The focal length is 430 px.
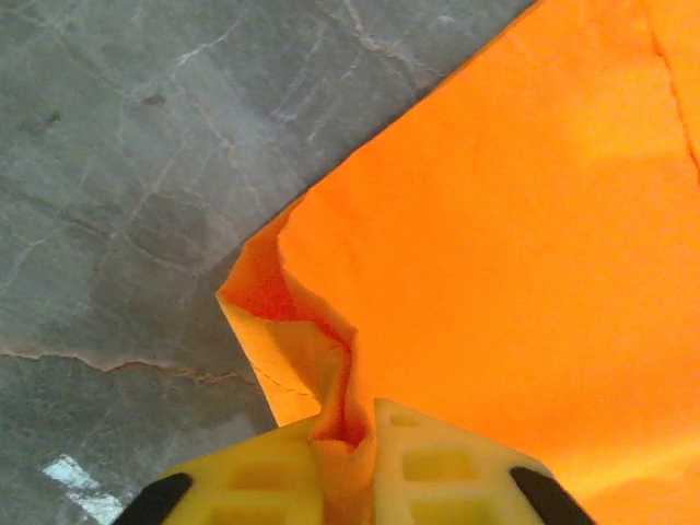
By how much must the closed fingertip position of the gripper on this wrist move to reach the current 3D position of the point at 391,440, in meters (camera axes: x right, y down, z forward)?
(0.007, -0.005, -0.020)

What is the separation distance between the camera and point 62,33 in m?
0.10

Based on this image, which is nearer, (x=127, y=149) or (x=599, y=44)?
(x=127, y=149)

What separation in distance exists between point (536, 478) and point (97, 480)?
108 mm

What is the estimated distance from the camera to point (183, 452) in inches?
4.70

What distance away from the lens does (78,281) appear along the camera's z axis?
0.350 feet

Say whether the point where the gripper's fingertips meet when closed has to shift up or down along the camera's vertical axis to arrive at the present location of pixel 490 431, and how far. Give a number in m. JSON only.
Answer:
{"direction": "down", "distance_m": 0.025}

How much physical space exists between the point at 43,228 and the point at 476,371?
13.5 centimetres

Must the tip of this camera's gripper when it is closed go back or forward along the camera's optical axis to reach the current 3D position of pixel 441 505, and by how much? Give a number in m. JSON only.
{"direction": "back", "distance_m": 0.037}

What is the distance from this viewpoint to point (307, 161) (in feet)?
0.42

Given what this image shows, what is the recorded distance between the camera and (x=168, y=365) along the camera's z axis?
4.59 inches

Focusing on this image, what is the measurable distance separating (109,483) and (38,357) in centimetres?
3.8

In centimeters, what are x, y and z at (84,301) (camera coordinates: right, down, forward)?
(-6.5, 1.0, 10.7)

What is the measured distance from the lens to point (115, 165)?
4.25 inches

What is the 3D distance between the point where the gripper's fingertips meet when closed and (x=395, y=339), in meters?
0.05

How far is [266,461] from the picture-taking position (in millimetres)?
70

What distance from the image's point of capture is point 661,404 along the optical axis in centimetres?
17.7

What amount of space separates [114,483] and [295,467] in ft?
0.25

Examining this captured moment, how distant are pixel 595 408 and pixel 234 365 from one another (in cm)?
14.0

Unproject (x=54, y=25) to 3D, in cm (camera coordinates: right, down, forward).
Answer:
(-6.9, -5.6, 10.1)

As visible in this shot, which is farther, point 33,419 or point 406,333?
point 406,333

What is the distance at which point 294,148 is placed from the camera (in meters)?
0.13

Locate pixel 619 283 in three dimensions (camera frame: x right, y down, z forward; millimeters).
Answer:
(113, 8, 176)

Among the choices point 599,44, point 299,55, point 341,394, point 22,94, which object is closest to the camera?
point 341,394

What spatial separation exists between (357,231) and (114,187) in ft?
0.22

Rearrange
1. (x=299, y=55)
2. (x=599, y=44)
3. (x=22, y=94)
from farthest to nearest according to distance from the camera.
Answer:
(x=599, y=44)
(x=299, y=55)
(x=22, y=94)
